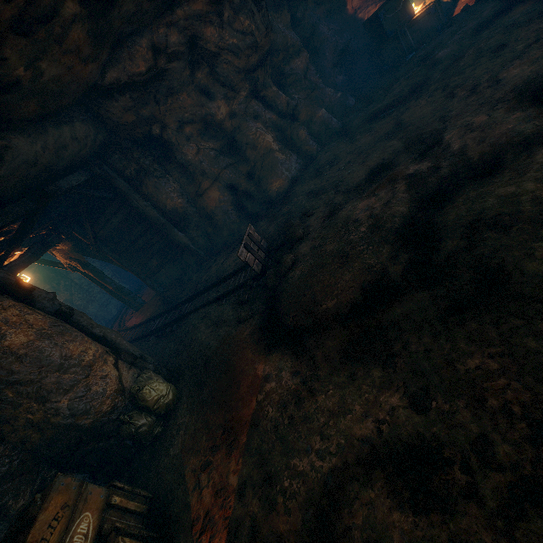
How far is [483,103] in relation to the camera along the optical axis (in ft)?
14.6

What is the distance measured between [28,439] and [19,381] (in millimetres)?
897

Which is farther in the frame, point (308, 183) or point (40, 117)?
point (308, 183)

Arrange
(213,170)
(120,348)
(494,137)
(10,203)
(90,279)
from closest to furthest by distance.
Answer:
(494,137) < (120,348) < (10,203) < (213,170) < (90,279)

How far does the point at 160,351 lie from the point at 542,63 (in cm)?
892

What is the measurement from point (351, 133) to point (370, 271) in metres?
6.29

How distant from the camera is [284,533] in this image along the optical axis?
2197mm

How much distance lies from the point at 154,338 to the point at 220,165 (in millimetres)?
5809

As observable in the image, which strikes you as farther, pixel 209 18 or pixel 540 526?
pixel 209 18

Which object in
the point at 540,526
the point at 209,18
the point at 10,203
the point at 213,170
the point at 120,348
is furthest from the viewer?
the point at 213,170

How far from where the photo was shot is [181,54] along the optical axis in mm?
6879

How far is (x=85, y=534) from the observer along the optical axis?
2.62m

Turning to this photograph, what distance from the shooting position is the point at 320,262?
4270 mm

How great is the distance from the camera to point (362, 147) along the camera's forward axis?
6855 mm

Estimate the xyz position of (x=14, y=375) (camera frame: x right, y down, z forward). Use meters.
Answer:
(-3.59, 1.45, 3.79)

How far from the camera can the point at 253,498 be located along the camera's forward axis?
2.59 metres

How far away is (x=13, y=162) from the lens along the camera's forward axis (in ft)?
17.1

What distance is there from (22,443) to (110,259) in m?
6.98

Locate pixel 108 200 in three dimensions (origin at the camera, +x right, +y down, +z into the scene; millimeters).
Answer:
(-5217, -2263, 8672)

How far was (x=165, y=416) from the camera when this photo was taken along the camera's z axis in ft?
15.1

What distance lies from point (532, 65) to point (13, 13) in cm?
717

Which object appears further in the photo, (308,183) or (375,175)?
(308,183)

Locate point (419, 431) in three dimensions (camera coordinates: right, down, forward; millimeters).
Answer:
(1110, 1199, 2035)
